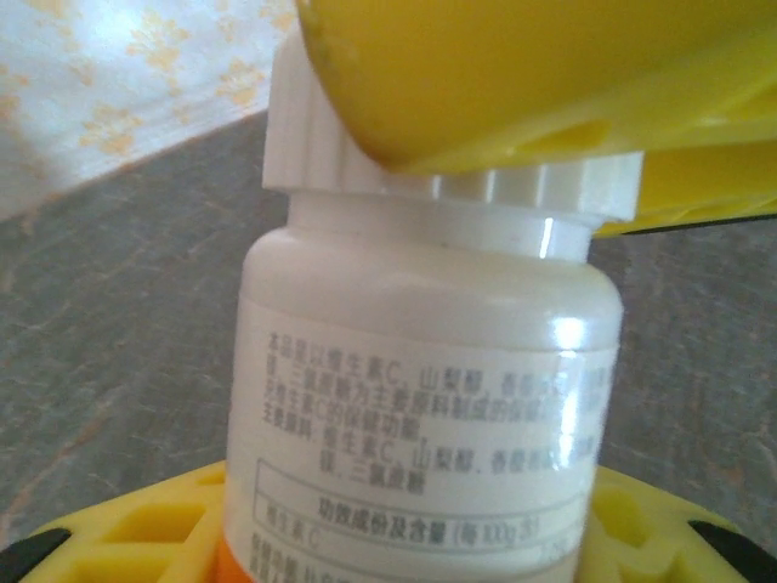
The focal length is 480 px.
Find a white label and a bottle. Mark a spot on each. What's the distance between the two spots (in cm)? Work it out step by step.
White label: at (390, 458), depth ≈ 4.9 cm
Bottle: at (430, 322), depth ≈ 4.8 cm
Gap in the image plane ≈ 1.5 cm
Depth gap = 4.9 − 4.8 = 0.1 cm
Distance = √(gap in the image plane² + depth gap²) = √(1.5² + 0.1²) = 1.5 cm
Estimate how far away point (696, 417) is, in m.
0.294
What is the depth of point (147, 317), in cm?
34.5
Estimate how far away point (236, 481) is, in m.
0.061
